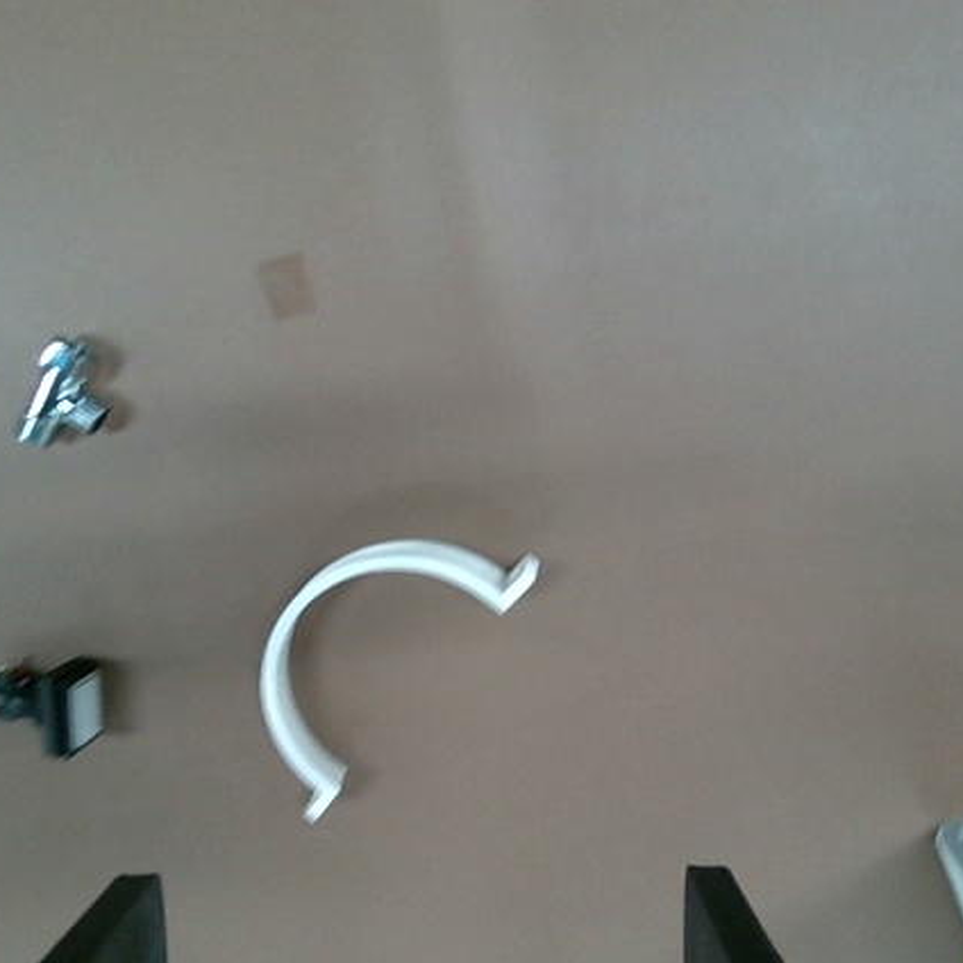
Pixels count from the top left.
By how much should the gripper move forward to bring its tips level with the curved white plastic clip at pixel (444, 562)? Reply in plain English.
Moving straight along its axis, the tool tip reaches the level of the curved white plastic clip at pixel (444, 562) after 30.9 centimeters.
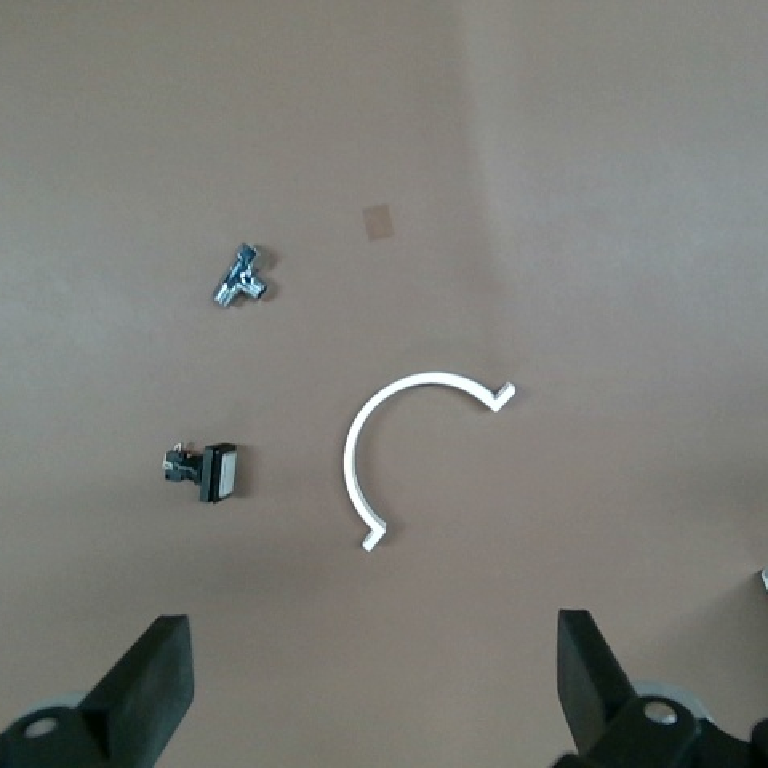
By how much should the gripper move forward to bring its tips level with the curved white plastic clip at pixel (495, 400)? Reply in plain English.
Moving straight along its axis, the tool tip reaches the level of the curved white plastic clip at pixel (495, 400) after 38.8 centimeters.
